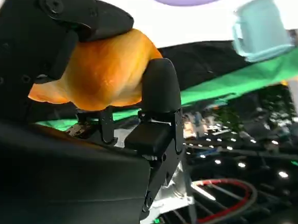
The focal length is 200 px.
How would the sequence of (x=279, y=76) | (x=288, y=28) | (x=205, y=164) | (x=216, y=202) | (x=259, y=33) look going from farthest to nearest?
(x=205, y=164) → (x=216, y=202) → (x=279, y=76) → (x=288, y=28) → (x=259, y=33)

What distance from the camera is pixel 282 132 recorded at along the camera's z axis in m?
4.50

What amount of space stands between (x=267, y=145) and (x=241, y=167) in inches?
35.94

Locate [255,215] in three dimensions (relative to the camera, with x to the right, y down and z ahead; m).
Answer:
(2.077, 2.033, 3.894)

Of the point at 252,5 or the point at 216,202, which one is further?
the point at 216,202

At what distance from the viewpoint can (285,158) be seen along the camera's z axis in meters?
5.01

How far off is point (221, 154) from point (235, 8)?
5.72m

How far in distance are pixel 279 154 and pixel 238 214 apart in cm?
213.0

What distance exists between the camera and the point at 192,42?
1.589ft

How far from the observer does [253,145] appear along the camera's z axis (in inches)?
215.05

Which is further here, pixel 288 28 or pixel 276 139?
pixel 276 139

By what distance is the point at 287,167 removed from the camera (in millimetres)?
4887

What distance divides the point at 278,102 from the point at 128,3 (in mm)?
4554

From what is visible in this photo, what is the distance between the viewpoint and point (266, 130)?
224.1 cm

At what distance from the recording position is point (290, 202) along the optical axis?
3.88m

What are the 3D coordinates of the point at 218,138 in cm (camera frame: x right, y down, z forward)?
(196.0, 75.6, 565.6)

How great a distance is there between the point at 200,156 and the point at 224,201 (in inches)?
53.35

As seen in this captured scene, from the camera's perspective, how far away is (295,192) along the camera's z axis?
4058mm

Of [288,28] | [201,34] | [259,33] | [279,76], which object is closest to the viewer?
[259,33]

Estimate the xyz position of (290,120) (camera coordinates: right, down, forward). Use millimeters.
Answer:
(3044, 178, 4260)

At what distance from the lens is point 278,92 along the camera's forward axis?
12.884 ft

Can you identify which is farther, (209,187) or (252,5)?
(209,187)

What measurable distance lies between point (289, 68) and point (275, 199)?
4.18 meters
